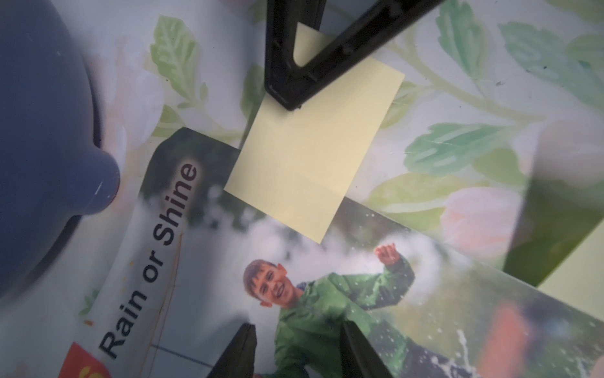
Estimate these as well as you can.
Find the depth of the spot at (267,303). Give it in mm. That's 103 millimetres.
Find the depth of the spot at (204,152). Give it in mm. That's 119 millimetres.
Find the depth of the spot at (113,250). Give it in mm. That's 116 millimetres.
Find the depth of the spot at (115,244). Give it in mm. That's 117 millimetres.
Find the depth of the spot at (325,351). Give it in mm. That's 98 millimetres.
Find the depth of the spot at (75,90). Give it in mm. That's 102 millimetres.
